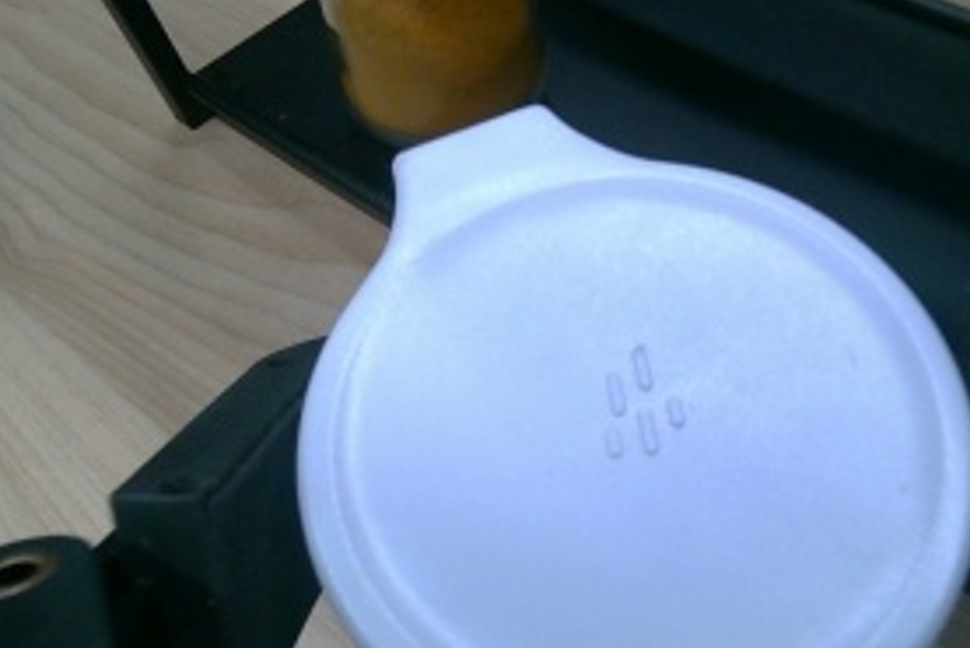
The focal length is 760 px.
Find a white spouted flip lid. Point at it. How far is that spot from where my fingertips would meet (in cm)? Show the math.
Where the fingertips would meet: at (640, 363), depth ≈ 11.2 cm
White spouted flip lid: at (639, 446), depth ≈ 6.2 cm
Ahead = object depth - fingertip depth = 6.2 - 11.2 = -5.0 cm
Right of the fingertips ≈ -0.4 cm
Down from the fingertips ≈ 0.4 cm
Distance = √(ahead² + right² + down²) = √((-5.0)² + (-0.4)² + 0.4²) = 5.0 cm
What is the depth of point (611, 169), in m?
0.073
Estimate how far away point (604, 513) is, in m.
0.060
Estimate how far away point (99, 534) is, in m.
0.194
